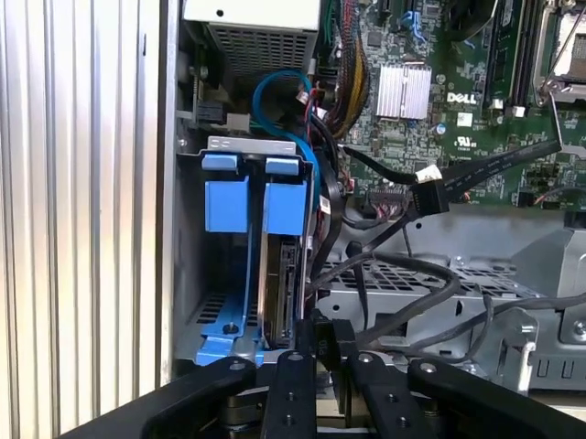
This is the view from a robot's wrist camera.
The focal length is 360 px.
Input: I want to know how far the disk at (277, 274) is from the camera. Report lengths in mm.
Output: About 196 mm.
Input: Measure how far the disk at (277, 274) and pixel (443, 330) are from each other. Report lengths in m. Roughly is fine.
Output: About 0.14 m.
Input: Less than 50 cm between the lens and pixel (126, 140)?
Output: Yes.
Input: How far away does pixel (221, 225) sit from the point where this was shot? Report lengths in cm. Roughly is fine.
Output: About 19 cm.
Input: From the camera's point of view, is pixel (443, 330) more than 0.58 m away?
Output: No.
